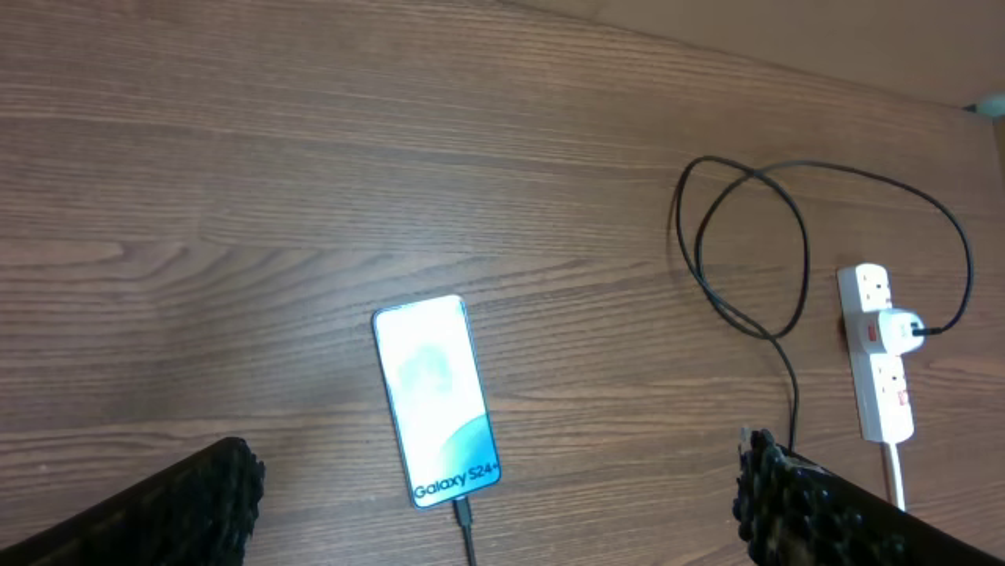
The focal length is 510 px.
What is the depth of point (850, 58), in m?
0.64
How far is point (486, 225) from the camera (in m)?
0.46
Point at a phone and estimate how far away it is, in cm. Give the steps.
Position in the image: (420, 329)
Edge pixels: (416, 303), (458, 495)
Span in the image = sqrt((458 - 416)^2 + (495 - 303)^2) = 197 px
Physical span ≈ 15.6 cm
Distance from the camera = focal length * physical span / span in the image = 510 * 15.6 / 197 = 40.4 cm
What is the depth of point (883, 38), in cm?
59.8
